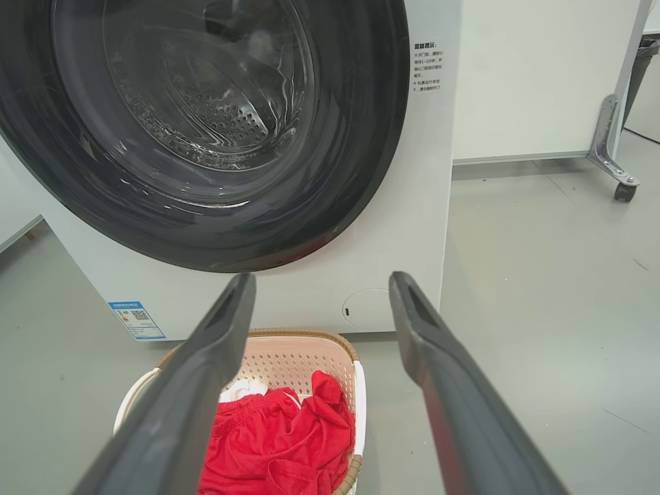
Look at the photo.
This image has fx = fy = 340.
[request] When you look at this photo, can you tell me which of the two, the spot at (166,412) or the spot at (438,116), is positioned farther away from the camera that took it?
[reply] Comparing how far the spot at (166,412) and the spot at (438,116) are from the camera, the farther is the spot at (438,116).
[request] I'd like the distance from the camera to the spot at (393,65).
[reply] Looking through the camera, the spot at (393,65) is about 14.7 inches away.
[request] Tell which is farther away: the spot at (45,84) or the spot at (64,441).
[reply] Given the spot at (45,84) and the spot at (64,441), the farther one from the lens is the spot at (64,441).
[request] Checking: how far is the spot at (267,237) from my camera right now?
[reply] The range from the camera to the spot at (267,237) is 19.4 inches.
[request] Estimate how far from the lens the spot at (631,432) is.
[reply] From the viewpoint of this photo, the spot at (631,432) is 17.1 inches away.
